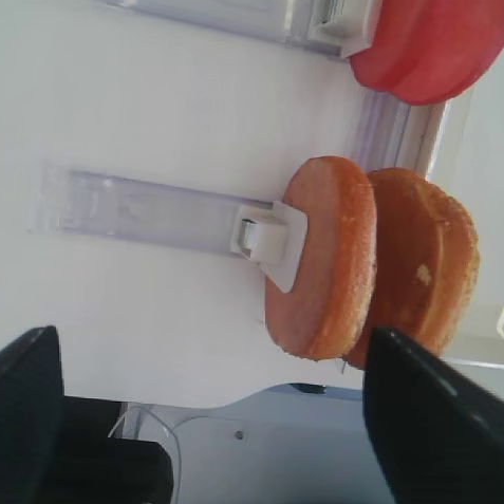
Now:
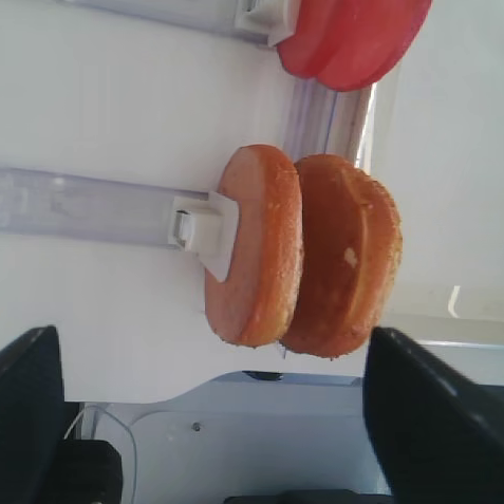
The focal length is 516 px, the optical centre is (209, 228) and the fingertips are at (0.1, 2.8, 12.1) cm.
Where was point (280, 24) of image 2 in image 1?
[356, 37]
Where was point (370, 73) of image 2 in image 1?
[449, 88]
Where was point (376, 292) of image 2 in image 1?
[450, 311]
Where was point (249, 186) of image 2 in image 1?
[321, 198]
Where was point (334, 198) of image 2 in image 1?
[407, 213]
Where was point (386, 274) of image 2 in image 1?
[461, 293]
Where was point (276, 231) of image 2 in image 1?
[349, 245]
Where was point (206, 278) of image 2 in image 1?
[267, 288]
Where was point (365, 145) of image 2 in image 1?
[435, 159]
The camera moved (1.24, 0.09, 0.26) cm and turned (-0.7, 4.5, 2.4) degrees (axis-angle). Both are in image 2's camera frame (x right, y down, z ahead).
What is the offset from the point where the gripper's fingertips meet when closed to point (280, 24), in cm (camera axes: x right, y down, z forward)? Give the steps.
Match in image 1: (356, 37)
Lens distortion: small
Corrected for the turn = (356, 37) rotated by (0.7, -4.5, -2.4) degrees = (306, 28)
Parallax in x = 306 - 280 = 26 px
Pixels from centre = 306 - 209 = 97 px
Depth = (focal length * move right - pixels from centre * move ahead) / parallax = (516 * 1.24 - 97 * 0.26) / 26 = (639.84 - 25.22) / 26 = 614.62 / 26 = 23.6 cm
Right of the camera = (x - centre x) * depth / focal length = (280 - 209) * 23.6 / 516 = 3.2 cm
Down from the camera = (y - centre y) * depth / focal length = (24 - 228) * 23.6 / 516 = -9.3 cm
From the fingertips = (right, down, depth) - fingertips = (3.2, -9.3, 23.6) - (0.1, 2.8, 12.1) = (3.1, -12.1, 11.5) cm
Would the fingertips close on that exact spot? no
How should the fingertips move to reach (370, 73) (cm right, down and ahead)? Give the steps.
Match in image 1: (449, 88)
Lens distortion: small
Corrected for the turn = (449, 88) rotated by (0.7, -4.5, -2.4) degrees = (396, 77)
Parallax in x = 396 - 370 = 26 px
Pixels from centre = 396 - 209 = 187 px
Depth = (focal length * move right - pixels from centre * move ahead) / parallax = (516 * 1.24 - 187 * 0.26) / 26 = (639.84 - 48.62) / 26 = 591.22 / 26 = 22.7 cm
Right of the camera = (x - centre x) * depth / focal length = (370 - 209) * 22.7 / 516 = 7.1 cm
Down from the camera = (y - centre y) * depth / focal length = (73 - 228) * 22.7 / 516 = -6.8 cm
From the fingertips = (right, down, depth) - fingertips = (7.1, -6.8, 22.7) - (0.1, 2.8, 12.1) = (7.0, -9.6, 10.6) cm
Would the fingertips close on that exact spot? no
